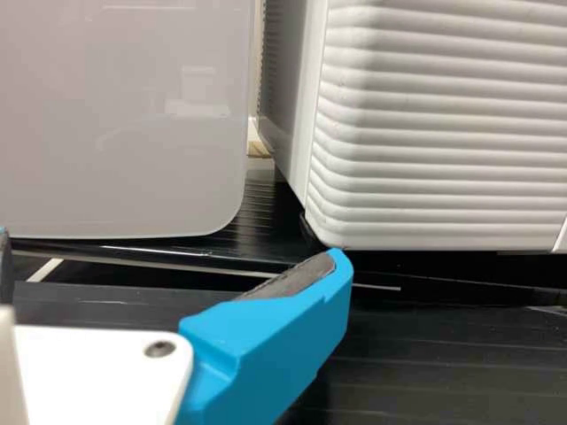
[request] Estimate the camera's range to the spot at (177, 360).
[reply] around 0.071 m
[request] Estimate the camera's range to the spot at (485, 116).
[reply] around 0.212 m
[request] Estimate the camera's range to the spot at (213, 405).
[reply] around 0.071 m
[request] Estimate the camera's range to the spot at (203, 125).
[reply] around 0.244 m
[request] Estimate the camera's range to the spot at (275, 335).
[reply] around 0.087 m
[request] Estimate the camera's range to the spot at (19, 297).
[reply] around 0.244 m
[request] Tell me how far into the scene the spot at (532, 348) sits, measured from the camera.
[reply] around 0.243 m
